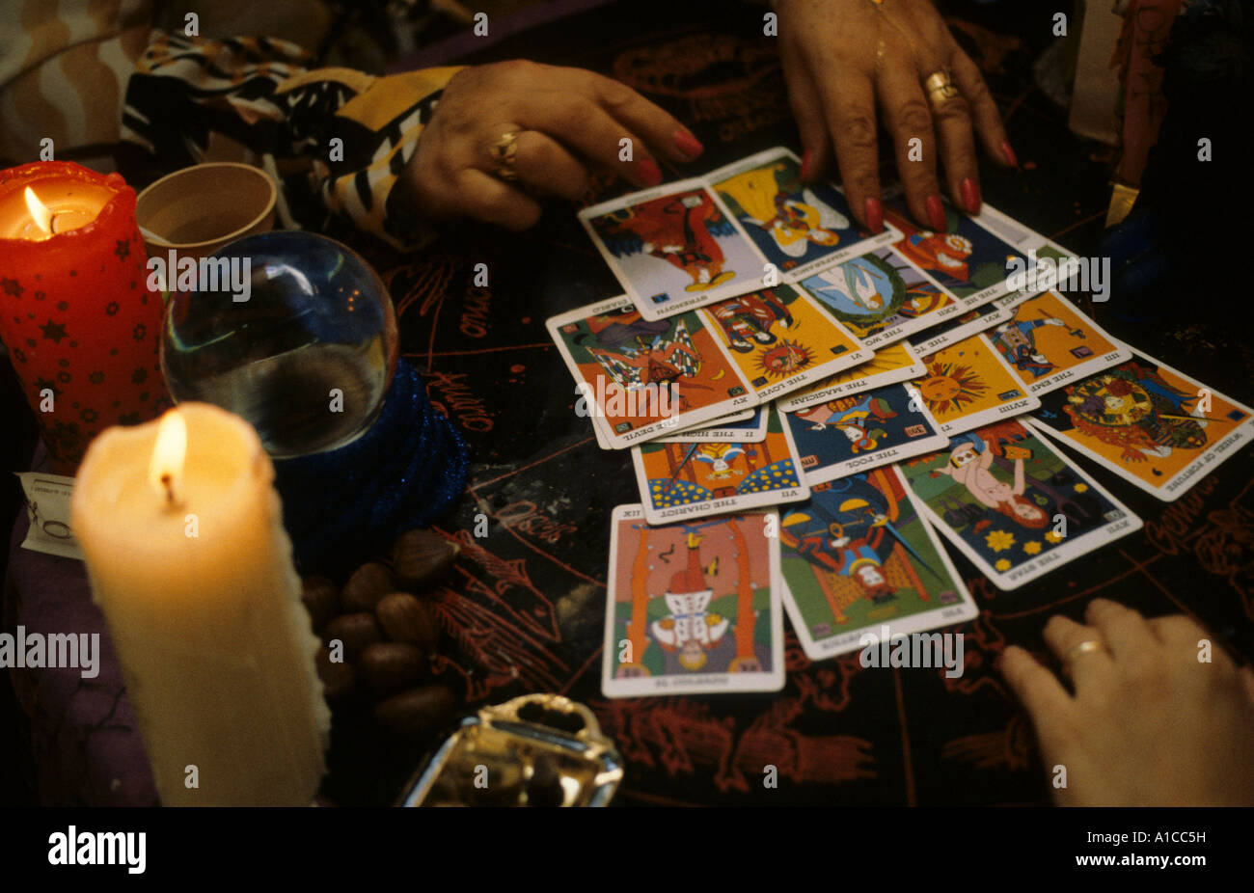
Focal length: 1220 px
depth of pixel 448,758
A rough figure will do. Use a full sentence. The camera is separated from pixel 448,758 by 47 cm.
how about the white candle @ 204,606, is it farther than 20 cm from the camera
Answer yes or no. yes
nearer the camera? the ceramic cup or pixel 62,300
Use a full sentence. Comparing the ceramic cup and pixel 62,300, the smaller distance from the camera belongs to pixel 62,300.
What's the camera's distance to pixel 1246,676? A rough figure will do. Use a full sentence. As far as I can tell, pixel 1246,676 is 49 cm from the camera.
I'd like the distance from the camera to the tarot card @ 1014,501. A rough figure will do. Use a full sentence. The range from the camera to the tarot card @ 1014,501 is 56 cm.
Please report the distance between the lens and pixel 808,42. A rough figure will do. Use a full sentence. The distance from the camera to pixel 808,42 is 72 cm.
